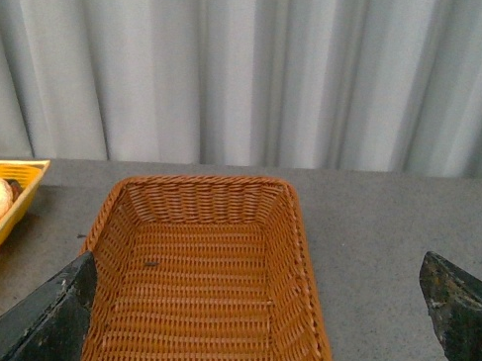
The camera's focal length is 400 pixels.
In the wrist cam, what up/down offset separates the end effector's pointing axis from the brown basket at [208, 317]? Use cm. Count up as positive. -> -26.7
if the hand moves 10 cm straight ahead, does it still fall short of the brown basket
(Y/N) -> Y
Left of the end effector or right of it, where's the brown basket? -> left
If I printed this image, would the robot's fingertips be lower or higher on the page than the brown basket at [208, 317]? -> higher
